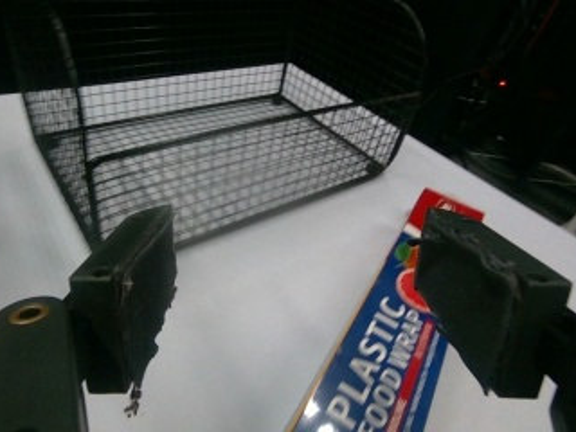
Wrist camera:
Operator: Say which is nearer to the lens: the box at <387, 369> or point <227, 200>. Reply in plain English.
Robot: The box at <387, 369> is closer to the camera.
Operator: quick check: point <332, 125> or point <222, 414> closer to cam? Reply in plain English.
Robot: Point <222, 414>, by the look of it.
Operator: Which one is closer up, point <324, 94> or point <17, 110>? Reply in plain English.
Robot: Point <17, 110>, it seems.
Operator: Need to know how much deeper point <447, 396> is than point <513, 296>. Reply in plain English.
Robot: Depth difference is 191 millimeters.
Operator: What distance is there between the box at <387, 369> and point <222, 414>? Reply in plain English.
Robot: About 97 millimeters.
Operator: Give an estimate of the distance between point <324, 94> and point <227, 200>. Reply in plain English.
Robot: Around 301 millimeters, point to point.
